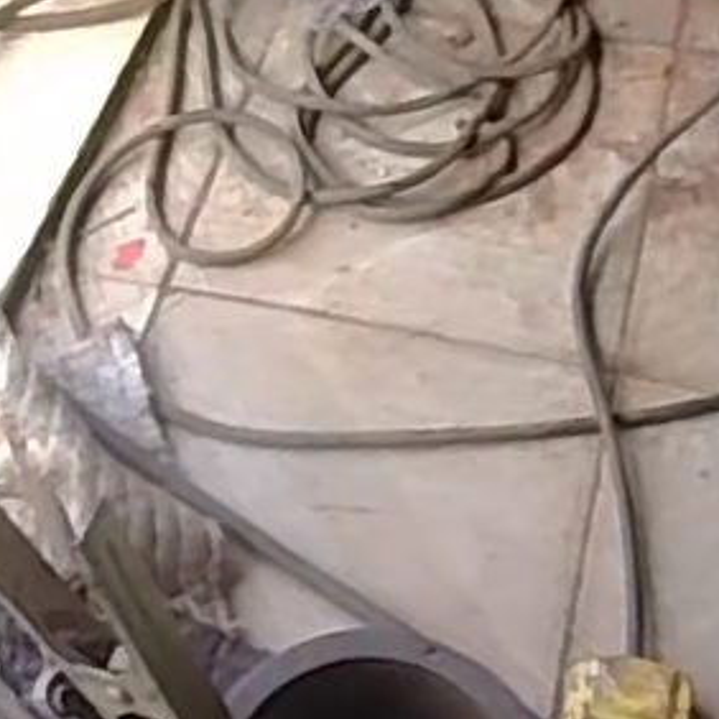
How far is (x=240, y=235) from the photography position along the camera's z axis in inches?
40.12

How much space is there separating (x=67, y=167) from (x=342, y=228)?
8.34 inches

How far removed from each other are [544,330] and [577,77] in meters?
0.23

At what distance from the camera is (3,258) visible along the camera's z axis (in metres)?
1.01

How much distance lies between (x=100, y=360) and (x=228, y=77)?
27.5 centimetres

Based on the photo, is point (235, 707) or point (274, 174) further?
point (274, 174)

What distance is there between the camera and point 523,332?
969 mm

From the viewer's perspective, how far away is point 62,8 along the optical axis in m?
1.14

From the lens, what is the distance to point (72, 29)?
3.712ft

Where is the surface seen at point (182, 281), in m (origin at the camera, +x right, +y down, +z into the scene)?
(-0.121, -0.053, 0.999)

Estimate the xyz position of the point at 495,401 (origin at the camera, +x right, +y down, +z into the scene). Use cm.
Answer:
(8.4, 2.5, 93.2)

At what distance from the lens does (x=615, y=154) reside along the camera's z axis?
3.448 feet

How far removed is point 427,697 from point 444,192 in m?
0.44

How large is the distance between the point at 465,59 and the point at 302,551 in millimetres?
420

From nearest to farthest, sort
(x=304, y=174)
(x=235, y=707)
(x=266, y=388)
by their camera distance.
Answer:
(x=235, y=707), (x=266, y=388), (x=304, y=174)

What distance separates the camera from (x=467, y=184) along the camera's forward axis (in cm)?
103.8

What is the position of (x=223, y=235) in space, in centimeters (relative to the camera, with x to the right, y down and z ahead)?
(-9.5, -8.6, 102.0)

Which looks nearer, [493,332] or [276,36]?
[493,332]

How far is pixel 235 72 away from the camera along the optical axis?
110.4cm

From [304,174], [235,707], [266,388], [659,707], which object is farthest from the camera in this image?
[304,174]

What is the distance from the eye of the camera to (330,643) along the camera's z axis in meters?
0.64

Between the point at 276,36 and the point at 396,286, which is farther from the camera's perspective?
the point at 276,36

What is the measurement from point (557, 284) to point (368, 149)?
170 millimetres
